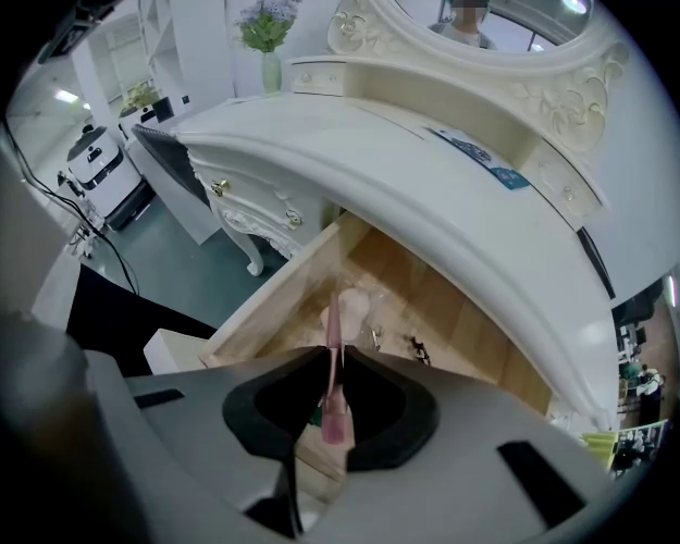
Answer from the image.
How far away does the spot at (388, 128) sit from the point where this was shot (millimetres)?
approx. 132 mm

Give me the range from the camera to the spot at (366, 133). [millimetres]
approx. 116 mm

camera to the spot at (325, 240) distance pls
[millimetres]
approx. 128 mm

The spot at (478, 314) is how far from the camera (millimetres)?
approx. 184 mm

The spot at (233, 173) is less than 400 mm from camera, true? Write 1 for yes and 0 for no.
1

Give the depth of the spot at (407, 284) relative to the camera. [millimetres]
approx. 197 mm

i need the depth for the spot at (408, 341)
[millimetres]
approx. 168 mm

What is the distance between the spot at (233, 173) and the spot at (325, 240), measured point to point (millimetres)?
approx. 182 mm

